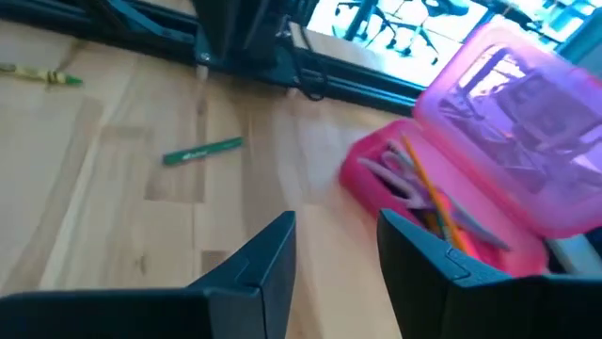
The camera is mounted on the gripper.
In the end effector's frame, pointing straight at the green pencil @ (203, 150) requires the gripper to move down.
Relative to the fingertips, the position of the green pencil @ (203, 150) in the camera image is higher.
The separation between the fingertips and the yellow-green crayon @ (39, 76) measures 293 mm.
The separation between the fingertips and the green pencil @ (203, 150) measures 195 mm.
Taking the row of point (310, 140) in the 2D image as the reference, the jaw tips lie below it.
